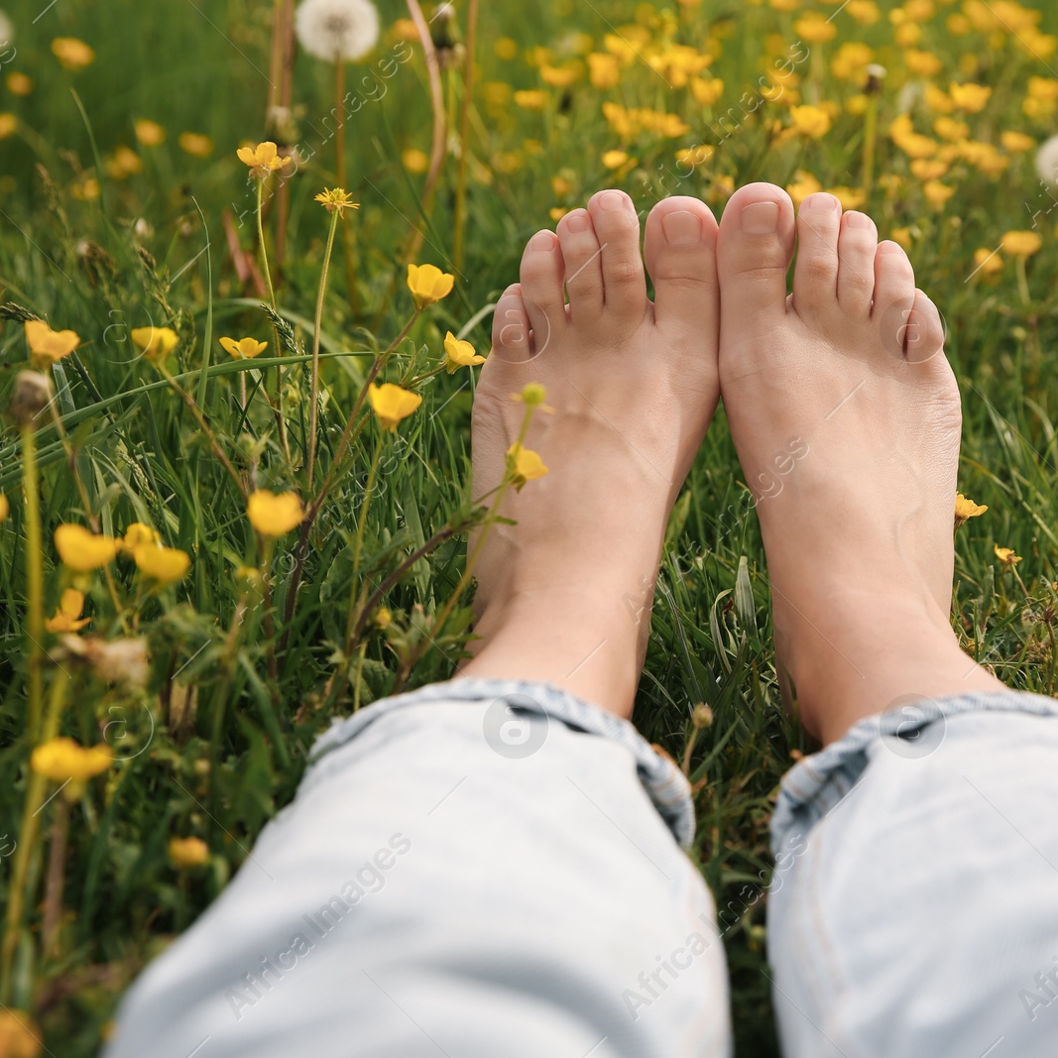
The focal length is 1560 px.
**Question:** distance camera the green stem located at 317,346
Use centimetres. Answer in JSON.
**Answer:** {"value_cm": 59.3}

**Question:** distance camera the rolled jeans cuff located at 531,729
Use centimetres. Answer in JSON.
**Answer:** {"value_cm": 54.7}

